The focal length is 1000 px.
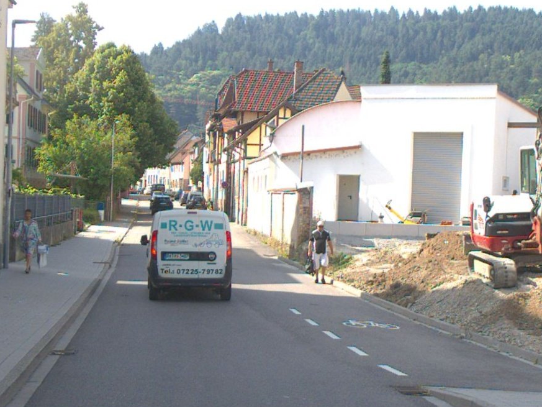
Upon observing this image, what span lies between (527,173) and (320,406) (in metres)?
12.5

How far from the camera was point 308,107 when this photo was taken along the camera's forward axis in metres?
60.0

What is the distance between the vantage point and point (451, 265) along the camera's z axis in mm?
24532

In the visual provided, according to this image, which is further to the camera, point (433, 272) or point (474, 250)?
point (433, 272)

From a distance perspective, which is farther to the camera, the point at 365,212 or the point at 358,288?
the point at 365,212

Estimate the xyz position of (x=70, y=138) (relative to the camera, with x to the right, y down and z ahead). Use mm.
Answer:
(-15317, -4758, 76247)

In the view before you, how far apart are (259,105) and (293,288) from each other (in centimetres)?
4978

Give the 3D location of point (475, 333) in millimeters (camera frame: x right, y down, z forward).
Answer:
(3277, 1984, 16130)

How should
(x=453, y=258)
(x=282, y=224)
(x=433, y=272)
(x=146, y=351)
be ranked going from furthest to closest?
1. (x=282, y=224)
2. (x=453, y=258)
3. (x=433, y=272)
4. (x=146, y=351)

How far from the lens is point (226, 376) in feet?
34.6

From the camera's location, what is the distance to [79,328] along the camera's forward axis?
15.4 meters

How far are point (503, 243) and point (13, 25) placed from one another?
46.5 ft

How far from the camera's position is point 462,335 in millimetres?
16337

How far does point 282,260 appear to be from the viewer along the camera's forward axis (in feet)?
125

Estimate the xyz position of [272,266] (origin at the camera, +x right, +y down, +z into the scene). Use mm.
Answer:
(64, 2069, 34291)

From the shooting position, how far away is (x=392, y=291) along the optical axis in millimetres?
23612

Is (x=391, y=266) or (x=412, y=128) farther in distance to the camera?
(x=412, y=128)

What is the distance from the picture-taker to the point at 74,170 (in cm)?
6753

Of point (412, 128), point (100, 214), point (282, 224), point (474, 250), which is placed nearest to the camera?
point (474, 250)

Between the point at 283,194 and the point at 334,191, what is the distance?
5.69 meters

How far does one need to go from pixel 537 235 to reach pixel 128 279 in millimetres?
12178

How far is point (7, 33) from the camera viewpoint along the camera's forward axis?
86.2 feet

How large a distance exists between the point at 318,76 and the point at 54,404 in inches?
2599
